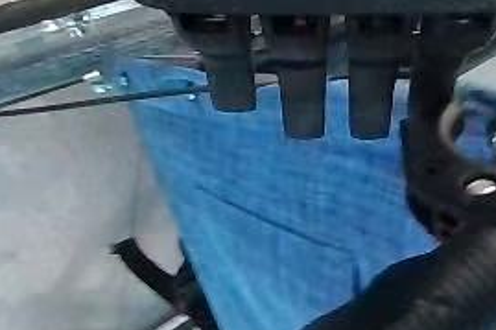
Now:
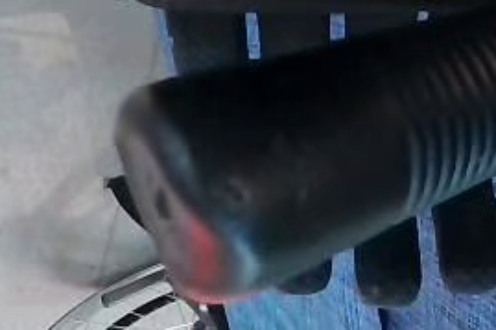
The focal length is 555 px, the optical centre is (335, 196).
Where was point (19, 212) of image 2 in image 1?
[32, 292]
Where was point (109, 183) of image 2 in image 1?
[116, 249]
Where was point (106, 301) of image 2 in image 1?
out of view
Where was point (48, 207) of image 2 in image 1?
[60, 282]
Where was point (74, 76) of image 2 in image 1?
[70, 154]
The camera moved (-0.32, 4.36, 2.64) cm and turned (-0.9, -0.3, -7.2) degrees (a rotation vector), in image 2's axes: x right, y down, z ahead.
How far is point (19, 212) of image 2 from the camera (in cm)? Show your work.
Same point in image 1: (32, 292)
Lens distortion: small
With the camera's turn undone = (32, 292) rotated by (0.9, 0.3, 7.2) degrees = (27, 244)
Shift in y = 244 - 212 = 32 px
Pixels from centre = 244 - 196 = 48 px
Depth = (focal length * move down - pixels from centre * move ahead) / shift = (555 * 4.36 - 48 * 2.64) / 32 = (2419.8 - 126.72) / 32 = 2293.08 / 32 = 71.7 cm
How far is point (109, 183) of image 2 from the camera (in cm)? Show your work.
Same point in image 1: (116, 249)
Lens distortion: small
With the camera's turn undone = (116, 249) rotated by (0.9, 0.3, 7.2) degrees = (115, 213)
Shift in y = 213 - 183 = 30 px
Pixels from centre = 213 - 196 = 17 px
Depth = (focal length * move down - pixels from centre * move ahead) / shift = (555 * 4.36 - 17 * 2.64) / 30 = (2419.8 - 44.88) / 30 = 2374.92 / 30 = 79.2 cm
